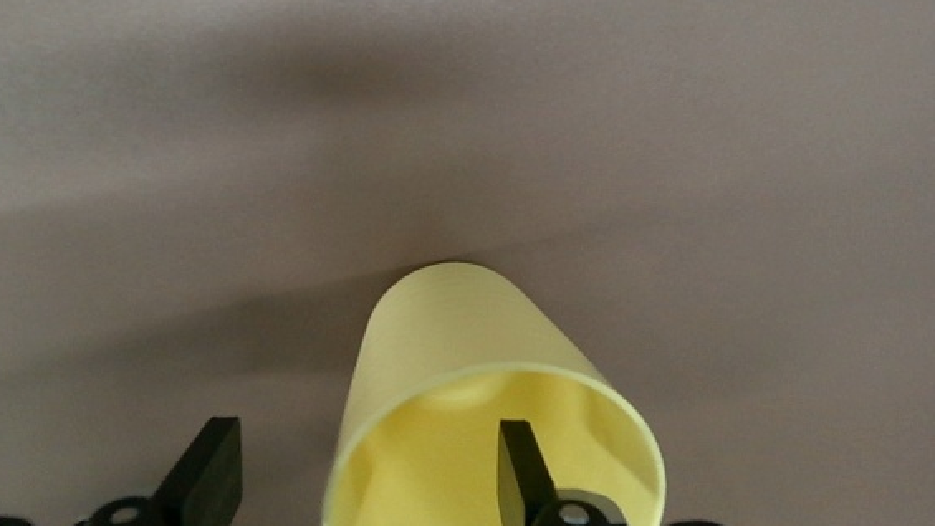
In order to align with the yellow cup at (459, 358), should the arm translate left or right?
Right.
